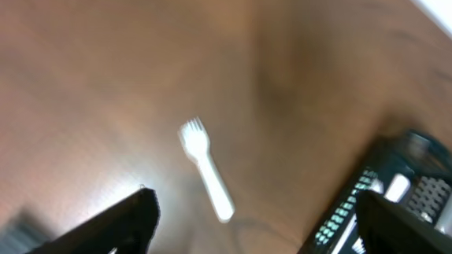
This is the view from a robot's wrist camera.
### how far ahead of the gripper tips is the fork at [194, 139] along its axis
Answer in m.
Approx. 0.268 m.

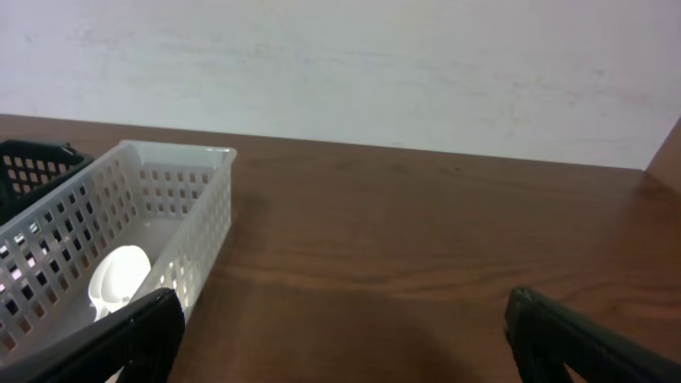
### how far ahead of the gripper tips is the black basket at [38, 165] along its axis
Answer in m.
Approx. 0.254 m.

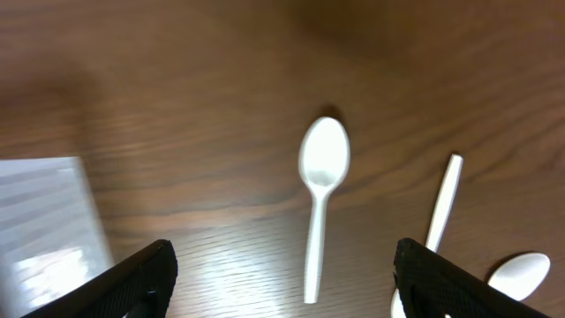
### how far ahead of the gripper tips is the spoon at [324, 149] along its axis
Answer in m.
Approx. 0.146 m.

